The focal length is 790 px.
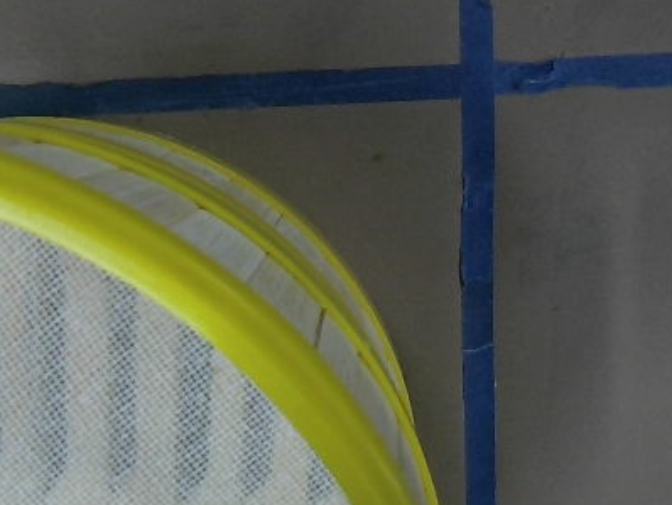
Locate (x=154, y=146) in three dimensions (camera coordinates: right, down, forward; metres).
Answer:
(-0.051, -0.030, 0.224)

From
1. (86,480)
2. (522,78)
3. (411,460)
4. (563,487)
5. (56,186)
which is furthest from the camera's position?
(563,487)

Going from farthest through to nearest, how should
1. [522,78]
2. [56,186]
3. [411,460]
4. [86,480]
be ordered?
[522,78], [86,480], [411,460], [56,186]

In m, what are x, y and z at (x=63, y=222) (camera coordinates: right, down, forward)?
(-0.042, -0.005, 0.123)

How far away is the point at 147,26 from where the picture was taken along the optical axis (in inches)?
9.28

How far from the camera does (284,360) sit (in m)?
0.126

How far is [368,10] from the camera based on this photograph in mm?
233

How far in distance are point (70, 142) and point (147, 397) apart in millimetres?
55

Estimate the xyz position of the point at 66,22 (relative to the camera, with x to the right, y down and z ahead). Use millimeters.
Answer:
(-78, -67, 236)

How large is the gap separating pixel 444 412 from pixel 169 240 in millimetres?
151

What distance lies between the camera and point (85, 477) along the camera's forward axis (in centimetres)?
17.3

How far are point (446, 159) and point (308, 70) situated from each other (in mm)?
49

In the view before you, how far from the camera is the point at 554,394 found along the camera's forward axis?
252mm

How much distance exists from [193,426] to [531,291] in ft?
0.406

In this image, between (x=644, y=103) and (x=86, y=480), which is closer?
(x=86, y=480)

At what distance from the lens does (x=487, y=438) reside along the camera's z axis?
0.255m

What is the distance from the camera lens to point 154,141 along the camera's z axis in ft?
0.748

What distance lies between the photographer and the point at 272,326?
128 mm

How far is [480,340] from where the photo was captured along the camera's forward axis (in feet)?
0.818

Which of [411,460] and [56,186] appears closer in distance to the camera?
[56,186]

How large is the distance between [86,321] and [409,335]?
115 millimetres

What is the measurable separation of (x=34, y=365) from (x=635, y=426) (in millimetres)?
187
